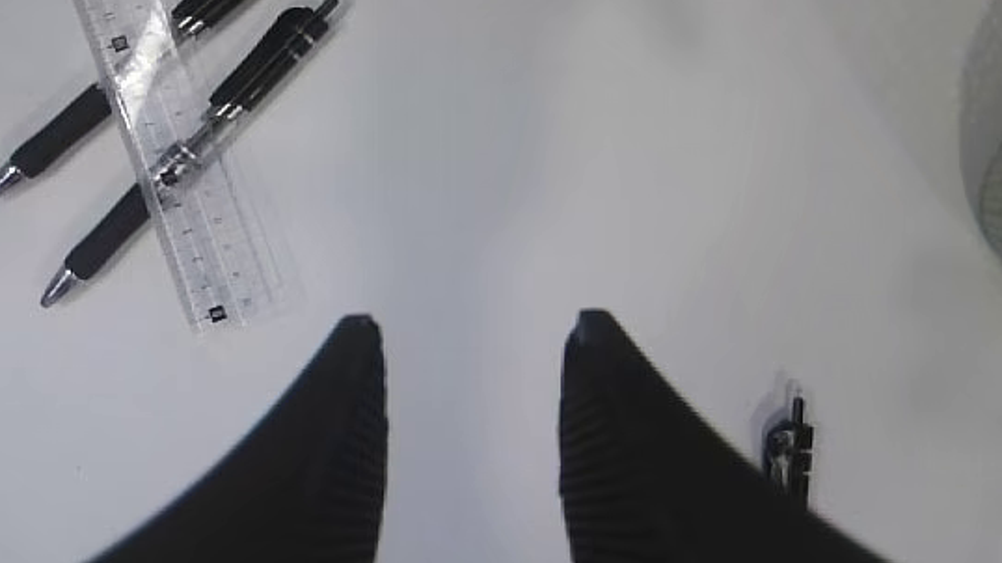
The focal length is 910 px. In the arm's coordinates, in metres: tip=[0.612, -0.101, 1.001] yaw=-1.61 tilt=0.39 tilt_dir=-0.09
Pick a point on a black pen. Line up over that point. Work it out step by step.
Black pen: at (291, 41)
Spot straight below the gripper: (447, 198)
Offset right in the picture: about -0.055 m
Offset up in the picture: about 0.058 m
Picture right, in the arm's axes = (cos(yaw), sin(yaw)) = (cos(-1.61), sin(-1.61)) = (-0.039, -0.999)
Picture up, in the arm's axes = (-sin(yaw), cos(yaw)) = (0.999, -0.039)
Move = offset right * picture right + offset up * picture up = -0.055 * (-0.039, -0.999) + 0.058 * (0.999, -0.039) = (0.060, 0.053) m
New position = tip + move = (0.612, -0.101) + (0.060, 0.053) = (0.672, -0.048) m
Distance to move = sqrt(0.060^2 + 0.053^2) = 0.080 m
Already lined up (within 0.02 m)? 0.080 >= 0.02, so no
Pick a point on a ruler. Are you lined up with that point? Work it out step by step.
Ruler: at (216, 248)
Spot straight below the gripper: (447, 198)
Offset right in the picture: about -0.082 m
Offset up in the picture: about -0.016 m
Picture right, in the arm's axes = (cos(yaw), sin(yaw)) = (cos(-1.61), sin(-1.61)) = (-0.039, -0.999)
Picture up, in the arm's axes = (-sin(yaw), cos(yaw)) = (0.999, -0.039)
Move = offset right * picture right + offset up * picture up = -0.082 * (-0.039, -0.999) + (-0.016) * (0.999, -0.039) = (-0.013, 0.083) m
New position = tip + move = (0.612, -0.101) + (-0.013, 0.083) = (0.599, -0.018) m
Distance to move = sqrt((-0.013)^2 + 0.083^2) = 0.084 m
Lined up (within 0.02 m)? 0.084 >= 0.02, so no
